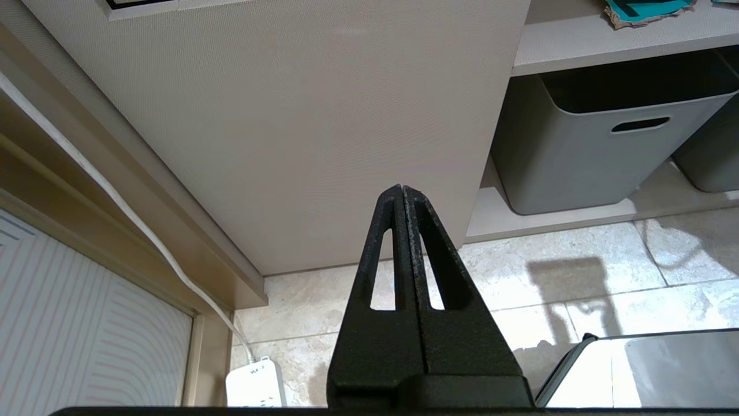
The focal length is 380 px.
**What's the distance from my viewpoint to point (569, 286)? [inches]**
Seen from the camera, point (569, 286) lies at a depth of 28.7 inches.

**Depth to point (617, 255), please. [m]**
The distance from the camera to point (617, 255) is 0.749 metres.

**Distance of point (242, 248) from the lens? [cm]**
The z-distance from the camera to point (242, 248) is 65.6 centimetres.

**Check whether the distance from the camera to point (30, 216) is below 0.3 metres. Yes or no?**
no

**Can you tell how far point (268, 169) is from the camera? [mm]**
In this image, the depth of point (268, 169) is roughly 478 millimetres.

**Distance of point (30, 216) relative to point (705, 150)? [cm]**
Point (705, 150) and point (30, 216) sit about 104.4 centimetres from each other.

